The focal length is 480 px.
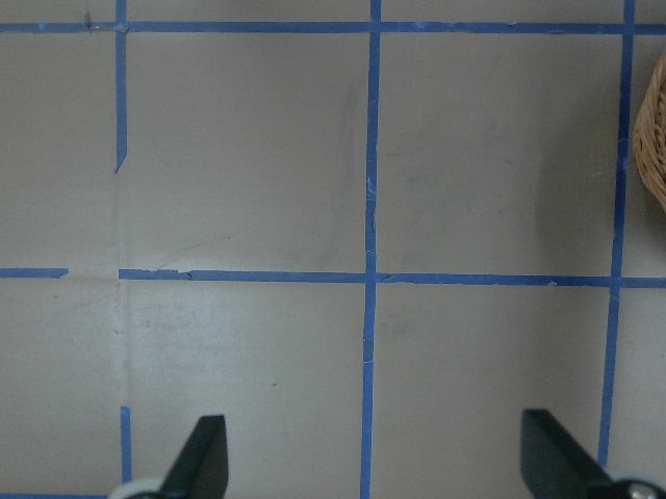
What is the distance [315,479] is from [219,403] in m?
0.13

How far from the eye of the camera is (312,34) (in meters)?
0.45

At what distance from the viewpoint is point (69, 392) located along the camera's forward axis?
1.613 feet

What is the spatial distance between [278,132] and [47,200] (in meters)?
0.24

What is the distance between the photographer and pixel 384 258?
1.542 feet

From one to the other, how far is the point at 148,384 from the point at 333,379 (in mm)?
187

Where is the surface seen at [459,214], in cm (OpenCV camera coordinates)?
(11.9, -3.3, 46.4)

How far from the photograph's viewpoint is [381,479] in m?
0.49

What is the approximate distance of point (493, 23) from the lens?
44.8cm

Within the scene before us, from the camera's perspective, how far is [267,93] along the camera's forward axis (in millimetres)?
459

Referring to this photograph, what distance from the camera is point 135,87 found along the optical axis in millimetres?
462

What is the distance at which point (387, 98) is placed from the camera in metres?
0.46

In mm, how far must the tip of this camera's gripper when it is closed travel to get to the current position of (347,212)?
321

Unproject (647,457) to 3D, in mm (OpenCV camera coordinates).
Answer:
(314, 209, 482)

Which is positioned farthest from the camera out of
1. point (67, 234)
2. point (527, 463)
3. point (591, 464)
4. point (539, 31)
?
point (67, 234)

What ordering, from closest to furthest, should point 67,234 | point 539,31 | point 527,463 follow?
point 527,463, point 539,31, point 67,234

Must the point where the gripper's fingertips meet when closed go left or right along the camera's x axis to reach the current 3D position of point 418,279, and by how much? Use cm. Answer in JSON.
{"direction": "right", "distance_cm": 7.0}

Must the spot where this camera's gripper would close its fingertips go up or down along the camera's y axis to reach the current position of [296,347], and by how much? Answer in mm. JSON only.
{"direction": "down", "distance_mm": 40}

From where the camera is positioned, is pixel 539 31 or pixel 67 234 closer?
pixel 539 31

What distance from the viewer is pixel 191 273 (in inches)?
18.76

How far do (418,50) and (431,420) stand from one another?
35.9 cm

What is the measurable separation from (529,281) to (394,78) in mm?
233

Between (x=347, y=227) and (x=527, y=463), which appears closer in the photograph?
(x=527, y=463)

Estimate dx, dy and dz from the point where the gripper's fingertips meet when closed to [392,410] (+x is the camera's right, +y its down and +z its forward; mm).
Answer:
(46, 103, 324)

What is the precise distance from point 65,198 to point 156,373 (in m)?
0.20

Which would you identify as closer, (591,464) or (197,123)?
(591,464)

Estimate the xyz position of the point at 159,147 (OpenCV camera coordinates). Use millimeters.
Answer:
(-169, -99, 466)
